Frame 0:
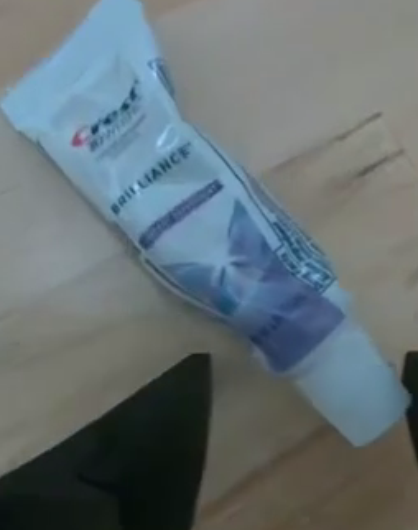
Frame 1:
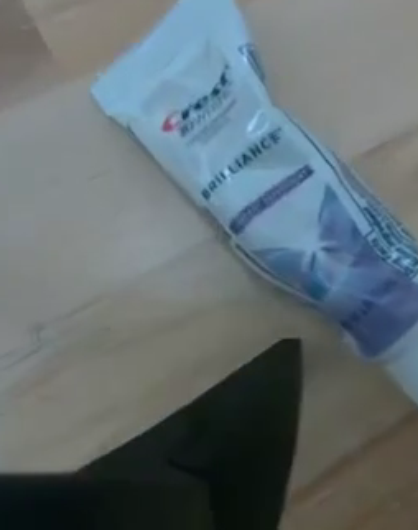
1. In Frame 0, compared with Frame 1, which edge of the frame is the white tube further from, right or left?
right
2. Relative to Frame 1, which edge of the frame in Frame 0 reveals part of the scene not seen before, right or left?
right
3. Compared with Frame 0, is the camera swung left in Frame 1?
yes
